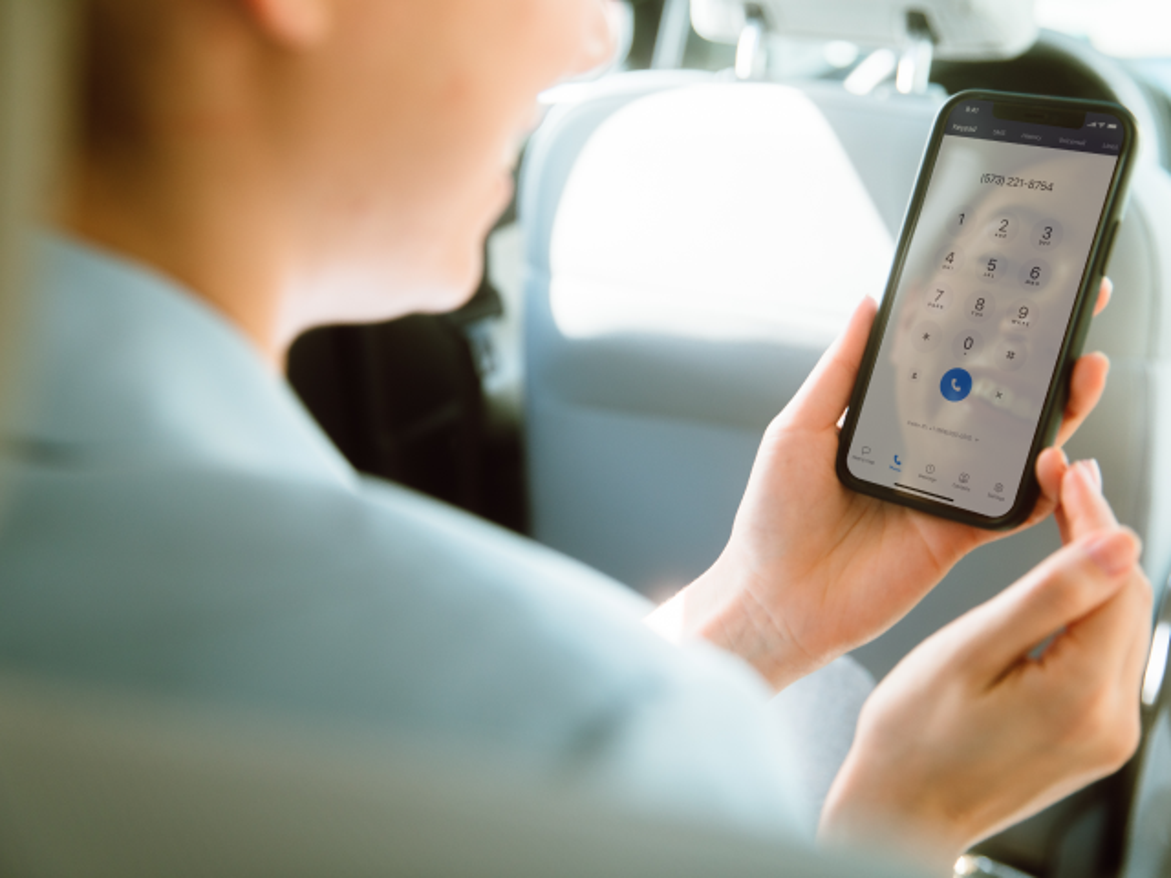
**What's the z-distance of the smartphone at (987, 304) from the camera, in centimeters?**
Close to 41.6 centimeters.

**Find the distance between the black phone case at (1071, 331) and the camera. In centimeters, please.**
About 40.6 centimeters.

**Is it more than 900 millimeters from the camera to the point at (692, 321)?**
no

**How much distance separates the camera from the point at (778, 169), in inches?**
Estimated at 19.9 inches.

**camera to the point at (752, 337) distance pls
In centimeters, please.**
Looks like 52.9 centimeters.

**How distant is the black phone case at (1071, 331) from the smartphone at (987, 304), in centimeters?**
Estimated: 2.8 centimeters.

